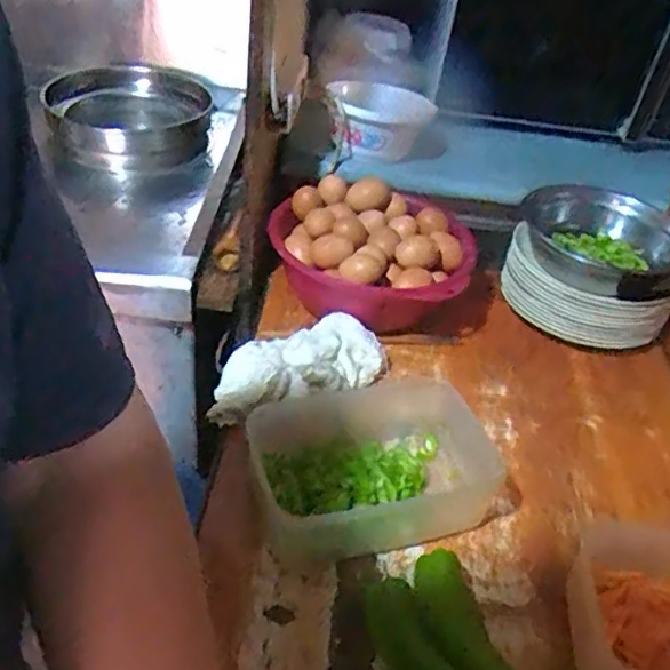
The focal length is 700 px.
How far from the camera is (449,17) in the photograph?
43.70 inches

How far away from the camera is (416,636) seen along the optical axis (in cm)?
56.3

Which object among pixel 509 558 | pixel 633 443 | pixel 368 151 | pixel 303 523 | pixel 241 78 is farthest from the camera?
pixel 241 78

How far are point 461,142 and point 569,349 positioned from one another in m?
0.39

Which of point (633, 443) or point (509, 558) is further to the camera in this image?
point (633, 443)

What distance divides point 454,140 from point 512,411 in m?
0.49

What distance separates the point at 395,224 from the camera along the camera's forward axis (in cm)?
93.6

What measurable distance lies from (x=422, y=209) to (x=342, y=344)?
0.26 meters

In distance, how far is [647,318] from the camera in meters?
0.85

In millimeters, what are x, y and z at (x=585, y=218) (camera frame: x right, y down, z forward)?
(341, -158, 953)

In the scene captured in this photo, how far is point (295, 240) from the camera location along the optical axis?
2.948 feet

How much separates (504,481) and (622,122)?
2.193ft

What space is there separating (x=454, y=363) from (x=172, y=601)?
580 millimetres

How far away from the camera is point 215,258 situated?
99.8cm

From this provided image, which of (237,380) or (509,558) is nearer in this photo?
(509,558)

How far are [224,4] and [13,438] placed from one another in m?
1.20

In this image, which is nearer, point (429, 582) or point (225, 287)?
point (429, 582)

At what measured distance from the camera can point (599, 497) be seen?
70.8 centimetres

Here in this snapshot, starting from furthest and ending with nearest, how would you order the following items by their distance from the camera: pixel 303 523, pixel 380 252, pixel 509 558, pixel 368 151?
1. pixel 368 151
2. pixel 380 252
3. pixel 509 558
4. pixel 303 523

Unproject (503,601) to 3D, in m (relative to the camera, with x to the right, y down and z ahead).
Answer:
(0.147, 0.233, 0.612)

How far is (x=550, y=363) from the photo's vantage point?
2.992 ft

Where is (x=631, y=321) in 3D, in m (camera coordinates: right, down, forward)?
(0.361, -0.016, 0.853)

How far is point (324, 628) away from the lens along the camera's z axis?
0.57m
